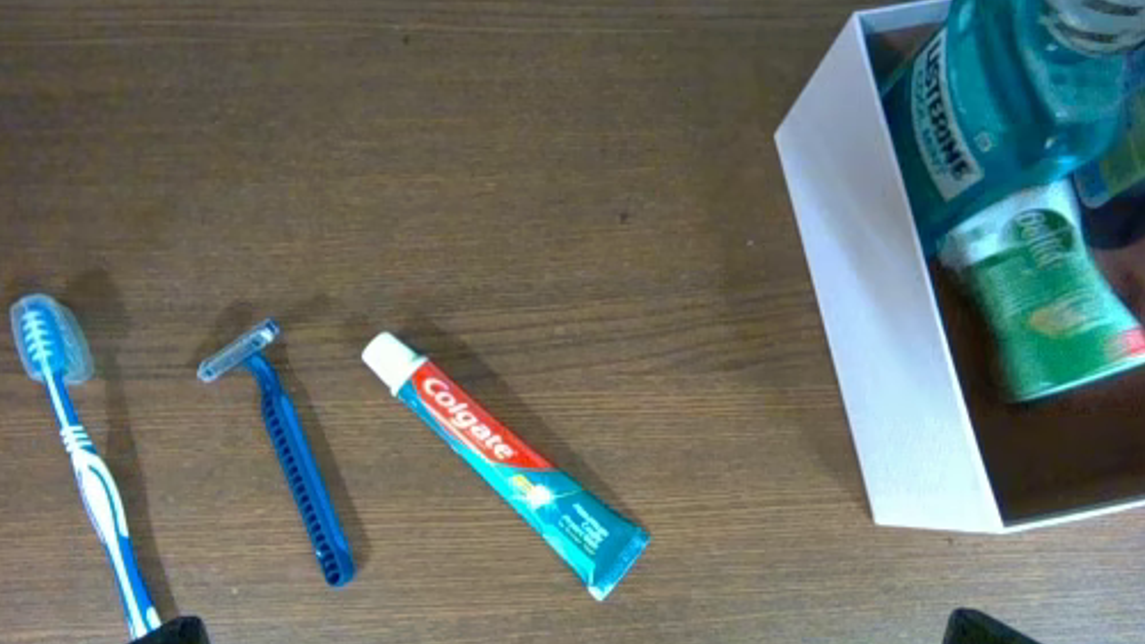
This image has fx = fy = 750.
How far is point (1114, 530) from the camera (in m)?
0.337
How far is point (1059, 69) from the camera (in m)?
0.217
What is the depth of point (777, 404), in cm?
33.8
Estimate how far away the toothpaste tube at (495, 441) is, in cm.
31.8
